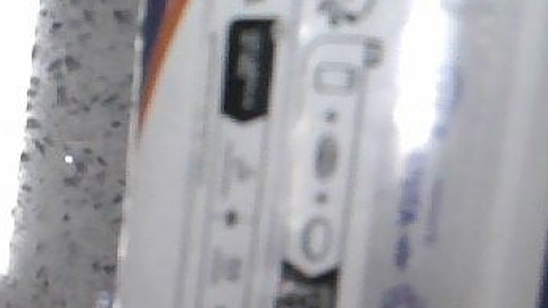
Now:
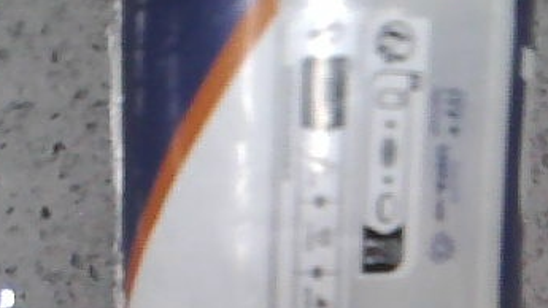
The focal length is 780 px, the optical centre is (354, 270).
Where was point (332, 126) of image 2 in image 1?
moved
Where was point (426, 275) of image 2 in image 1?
moved
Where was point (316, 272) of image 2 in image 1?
moved
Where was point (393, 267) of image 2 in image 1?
moved
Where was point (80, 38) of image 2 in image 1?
hidden
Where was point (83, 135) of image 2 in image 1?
hidden
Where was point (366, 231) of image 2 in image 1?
moved
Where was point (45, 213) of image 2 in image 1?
hidden
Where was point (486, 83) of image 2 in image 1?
moved
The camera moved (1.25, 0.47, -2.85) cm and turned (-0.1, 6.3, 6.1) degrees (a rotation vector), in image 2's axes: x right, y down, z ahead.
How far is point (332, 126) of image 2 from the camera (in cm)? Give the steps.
In image 1: it moved, so can't triangulate
Estimated depth ≈ 8.9 cm
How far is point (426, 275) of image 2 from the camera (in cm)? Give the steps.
In image 1: it moved, so can't triangulate
Estimated depth ≈ 9.5 cm
